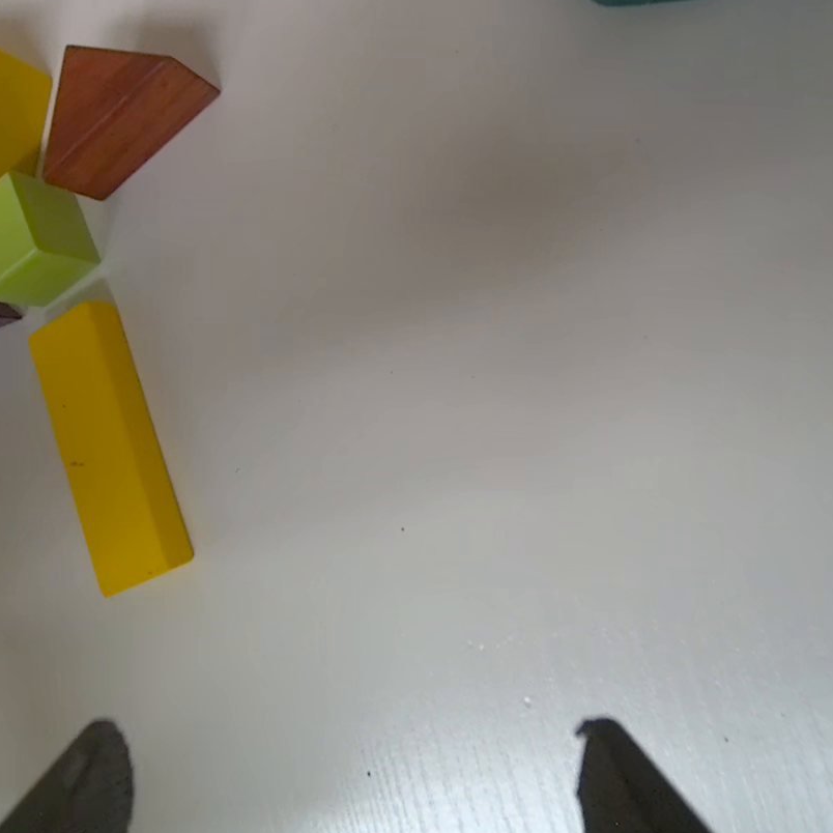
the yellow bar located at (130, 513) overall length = 0.089 meters.
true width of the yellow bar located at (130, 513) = 0.033 meters.
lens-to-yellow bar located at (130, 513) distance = 0.231 meters.
